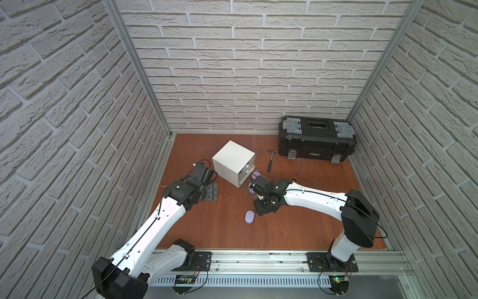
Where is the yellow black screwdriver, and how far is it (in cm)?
(301, 164), 106.8 cm
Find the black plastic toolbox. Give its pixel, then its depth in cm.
(301, 136), 98.0 cm
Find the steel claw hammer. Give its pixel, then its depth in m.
(272, 151), 1.120 m
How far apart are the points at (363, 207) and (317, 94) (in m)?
0.748
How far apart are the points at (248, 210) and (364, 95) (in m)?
0.887
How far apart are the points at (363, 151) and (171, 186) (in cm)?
102.4
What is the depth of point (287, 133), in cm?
99.3
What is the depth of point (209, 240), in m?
0.813
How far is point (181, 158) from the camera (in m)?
1.102
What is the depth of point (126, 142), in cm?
82.5
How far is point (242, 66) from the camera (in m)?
0.913
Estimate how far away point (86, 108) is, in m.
0.610
